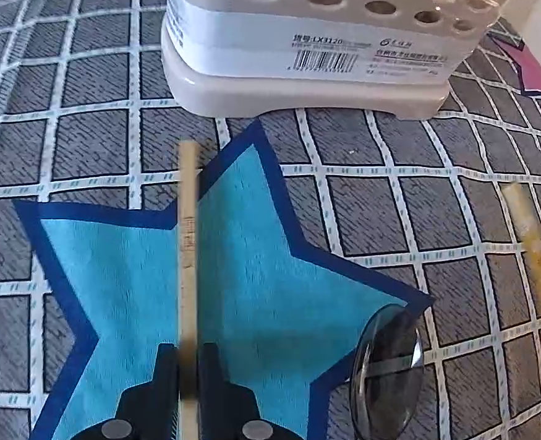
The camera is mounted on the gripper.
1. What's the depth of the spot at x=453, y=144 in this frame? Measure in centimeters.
I'd say 19.9 cm.
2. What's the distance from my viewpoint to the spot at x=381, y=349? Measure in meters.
Close to 0.139 m.
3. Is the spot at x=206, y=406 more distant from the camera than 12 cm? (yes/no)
No
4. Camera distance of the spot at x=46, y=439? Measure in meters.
Around 0.097 m.
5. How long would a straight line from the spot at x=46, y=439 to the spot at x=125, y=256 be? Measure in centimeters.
It's about 7.4 cm.
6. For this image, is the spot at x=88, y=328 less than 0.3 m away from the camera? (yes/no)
Yes
